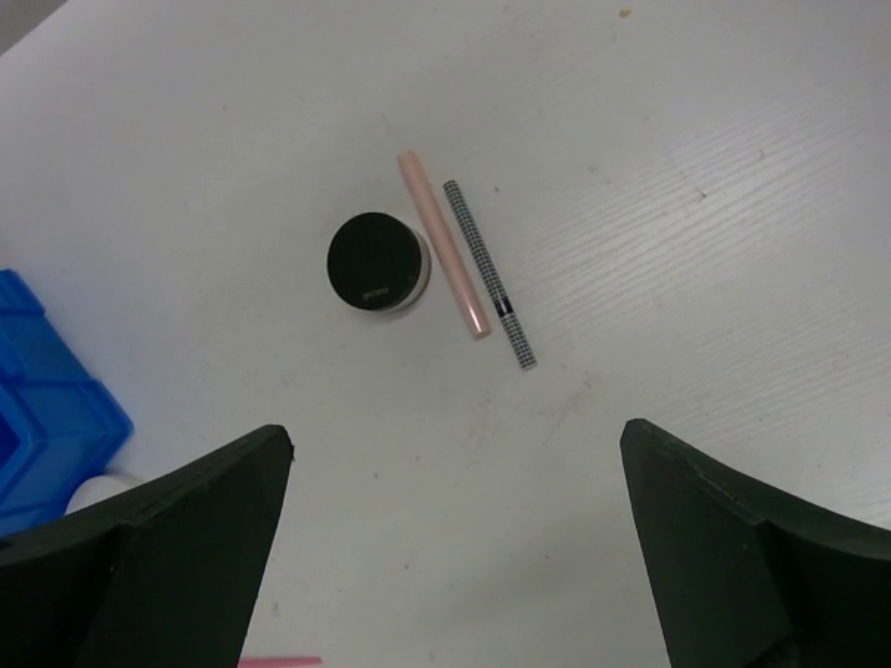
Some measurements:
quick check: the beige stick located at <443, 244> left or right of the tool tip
left
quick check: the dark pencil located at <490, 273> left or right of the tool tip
right
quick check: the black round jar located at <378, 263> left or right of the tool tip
left
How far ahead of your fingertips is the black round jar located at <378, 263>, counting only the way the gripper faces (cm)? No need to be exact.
20 centimeters
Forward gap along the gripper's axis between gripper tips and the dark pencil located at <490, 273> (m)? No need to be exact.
0.20 meters
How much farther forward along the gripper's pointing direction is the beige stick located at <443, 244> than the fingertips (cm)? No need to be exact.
21 centimeters
